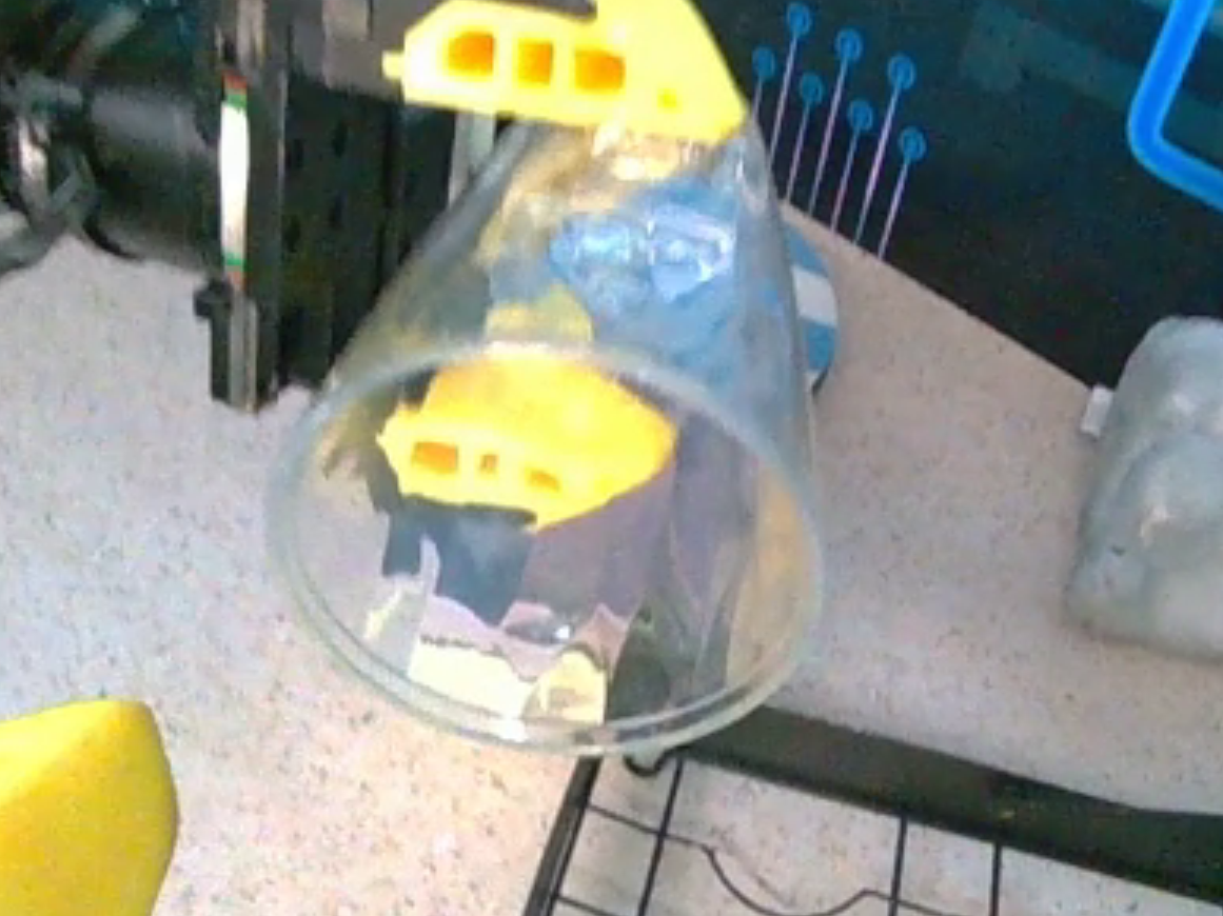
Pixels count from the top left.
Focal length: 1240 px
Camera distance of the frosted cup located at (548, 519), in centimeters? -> It's roughly 19.8cm from the lens.
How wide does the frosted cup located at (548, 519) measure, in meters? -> I'd estimate 0.074m.
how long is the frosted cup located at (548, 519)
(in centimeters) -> Around 11.1cm, longest side.
